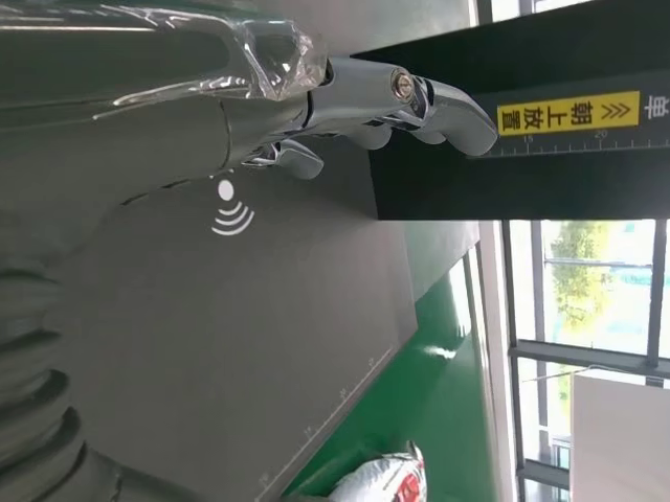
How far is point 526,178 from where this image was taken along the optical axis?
33.1 centimetres

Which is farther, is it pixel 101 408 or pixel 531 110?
pixel 531 110

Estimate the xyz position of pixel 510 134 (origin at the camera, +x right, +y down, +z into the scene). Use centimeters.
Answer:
(13.1, -8.7, 32.7)

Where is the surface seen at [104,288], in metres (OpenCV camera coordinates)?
(-0.102, 0.017, 0.209)

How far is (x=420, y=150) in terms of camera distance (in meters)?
0.376

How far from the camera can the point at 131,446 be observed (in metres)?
0.219

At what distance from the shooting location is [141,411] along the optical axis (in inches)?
8.84

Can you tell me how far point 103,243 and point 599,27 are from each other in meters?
0.309

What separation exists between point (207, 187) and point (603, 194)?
10.41 inches

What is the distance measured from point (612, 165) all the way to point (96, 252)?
12.28 inches

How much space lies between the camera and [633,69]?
0.267 meters

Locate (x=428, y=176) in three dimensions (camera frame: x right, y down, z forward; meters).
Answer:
(0.081, -0.064, 0.381)

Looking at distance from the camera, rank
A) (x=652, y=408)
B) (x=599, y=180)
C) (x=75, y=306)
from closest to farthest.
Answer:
(x=75, y=306) < (x=599, y=180) < (x=652, y=408)

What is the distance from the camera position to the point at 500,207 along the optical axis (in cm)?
35.3

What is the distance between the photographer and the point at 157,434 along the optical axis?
232mm

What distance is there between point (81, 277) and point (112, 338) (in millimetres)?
32

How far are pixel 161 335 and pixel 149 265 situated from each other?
0.036 metres

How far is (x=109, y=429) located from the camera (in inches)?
8.26

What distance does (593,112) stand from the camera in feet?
0.947

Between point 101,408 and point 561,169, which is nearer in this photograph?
point 101,408

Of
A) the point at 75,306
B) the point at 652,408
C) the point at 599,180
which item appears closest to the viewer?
the point at 75,306

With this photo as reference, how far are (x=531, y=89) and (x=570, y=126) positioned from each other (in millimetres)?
38
